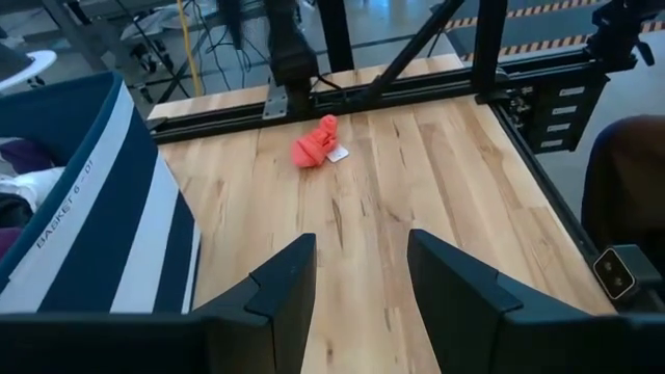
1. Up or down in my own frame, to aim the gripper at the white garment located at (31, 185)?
down
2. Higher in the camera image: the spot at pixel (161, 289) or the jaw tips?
the jaw tips
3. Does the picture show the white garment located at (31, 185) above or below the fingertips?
above
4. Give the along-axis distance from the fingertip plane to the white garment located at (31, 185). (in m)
0.229 metres
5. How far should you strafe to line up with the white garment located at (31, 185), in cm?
32.7 centimetres to the left
